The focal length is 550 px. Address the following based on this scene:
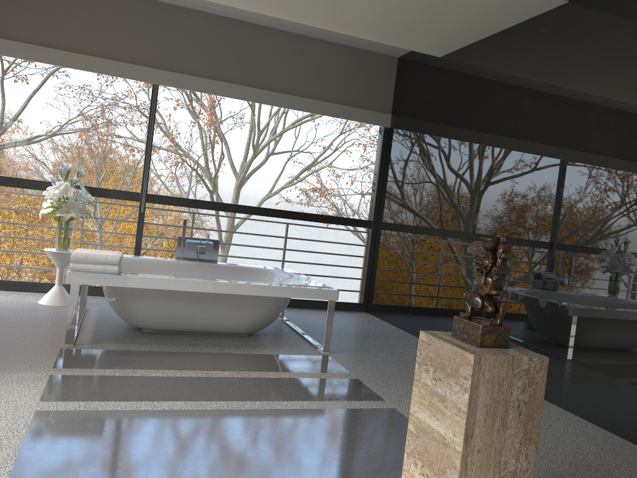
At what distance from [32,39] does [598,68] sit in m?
4.82

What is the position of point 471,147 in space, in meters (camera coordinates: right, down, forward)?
(1.35, -0.76, 4.86)

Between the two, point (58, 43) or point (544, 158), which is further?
point (58, 43)

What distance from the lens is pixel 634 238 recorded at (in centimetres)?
323

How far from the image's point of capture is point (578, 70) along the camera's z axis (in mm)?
3772

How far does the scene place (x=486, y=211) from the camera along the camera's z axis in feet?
15.0

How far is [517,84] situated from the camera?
4360 millimetres

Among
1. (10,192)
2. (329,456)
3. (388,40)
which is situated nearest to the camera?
(329,456)

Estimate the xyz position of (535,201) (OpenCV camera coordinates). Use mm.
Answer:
(1587, -235, 4037)

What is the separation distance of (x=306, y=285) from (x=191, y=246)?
4.68ft

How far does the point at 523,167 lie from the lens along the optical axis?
13.8 feet

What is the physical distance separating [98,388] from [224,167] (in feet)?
15.9

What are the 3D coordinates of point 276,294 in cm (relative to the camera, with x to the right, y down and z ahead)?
(-32, 46, 415)

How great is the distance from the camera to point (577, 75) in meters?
3.78

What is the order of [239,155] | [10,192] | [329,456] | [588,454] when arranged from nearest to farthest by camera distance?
[329,456], [588,454], [239,155], [10,192]

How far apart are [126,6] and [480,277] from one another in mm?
4883

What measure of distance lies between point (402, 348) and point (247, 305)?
1449 mm

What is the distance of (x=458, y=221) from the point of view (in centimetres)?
492

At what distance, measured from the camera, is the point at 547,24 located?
4.10 meters

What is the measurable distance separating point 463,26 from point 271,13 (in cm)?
166

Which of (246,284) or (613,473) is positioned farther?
(246,284)

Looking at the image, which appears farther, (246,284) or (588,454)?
(246,284)

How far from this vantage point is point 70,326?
3.69 m
